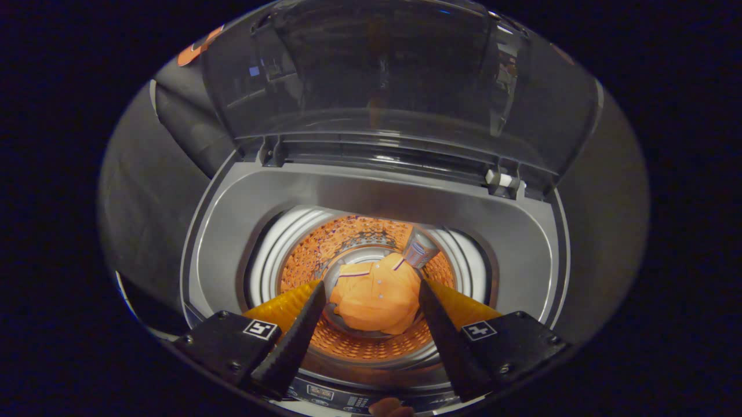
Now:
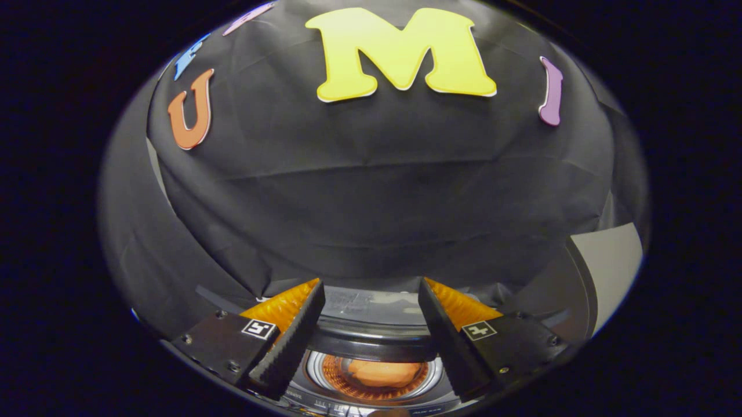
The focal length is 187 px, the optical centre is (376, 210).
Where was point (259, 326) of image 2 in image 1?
on the gripper
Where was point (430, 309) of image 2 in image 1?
on the gripper
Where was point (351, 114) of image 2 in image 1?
out of view
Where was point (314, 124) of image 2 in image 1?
out of view
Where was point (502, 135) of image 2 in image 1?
out of view
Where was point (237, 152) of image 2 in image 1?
out of view
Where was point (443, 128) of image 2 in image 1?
out of view
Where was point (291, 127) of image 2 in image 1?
out of view
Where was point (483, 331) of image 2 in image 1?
on the gripper
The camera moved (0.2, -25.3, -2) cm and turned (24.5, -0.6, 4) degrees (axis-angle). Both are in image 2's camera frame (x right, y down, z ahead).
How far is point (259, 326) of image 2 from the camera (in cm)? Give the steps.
Match in image 1: it moves with the camera, so can't triangulate
Depth: about 6.0 cm
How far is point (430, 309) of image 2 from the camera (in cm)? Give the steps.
Match in image 1: it moves with the camera, so can't triangulate
Depth: about 11.0 cm
